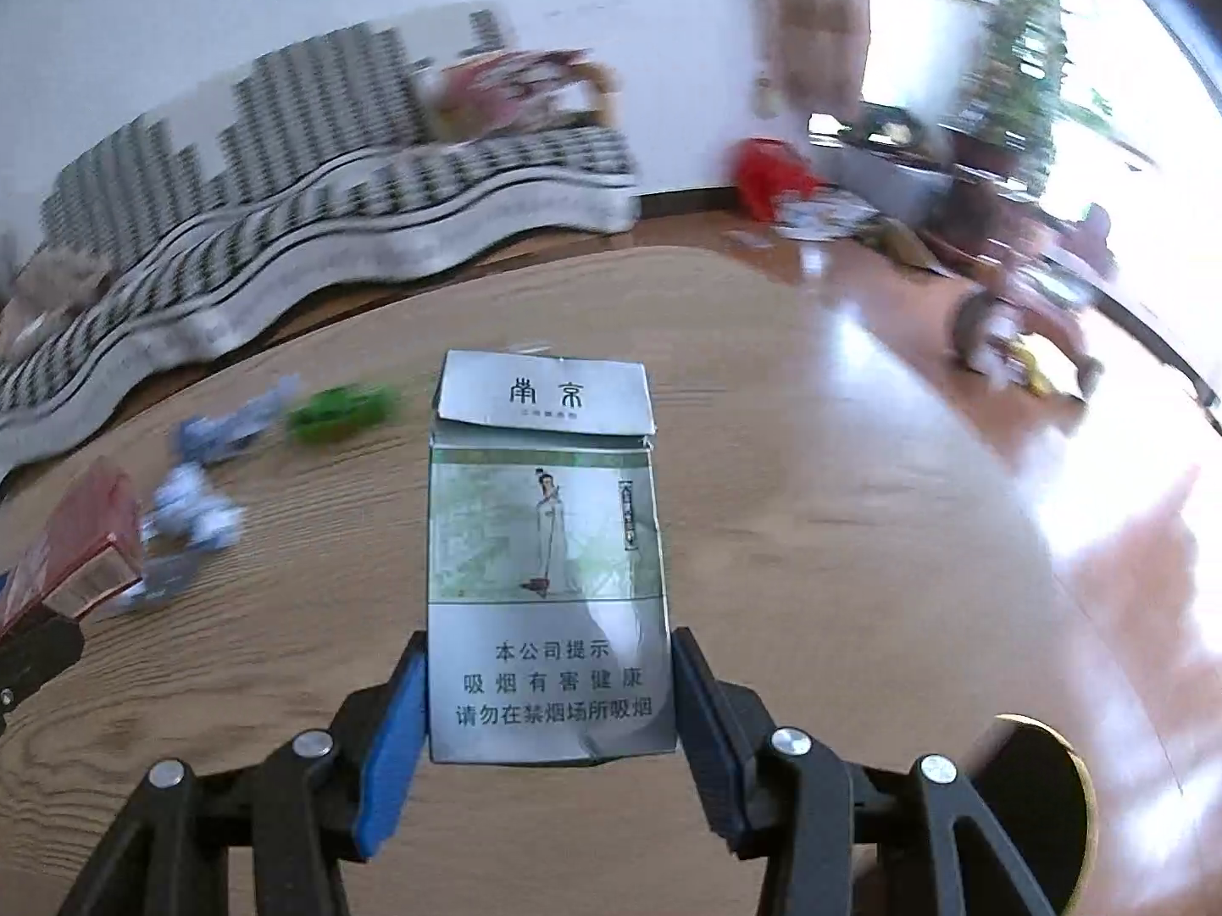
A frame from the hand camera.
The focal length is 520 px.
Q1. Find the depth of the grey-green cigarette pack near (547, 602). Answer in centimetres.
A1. 10.7 centimetres

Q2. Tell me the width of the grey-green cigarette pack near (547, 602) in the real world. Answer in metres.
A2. 0.051 metres

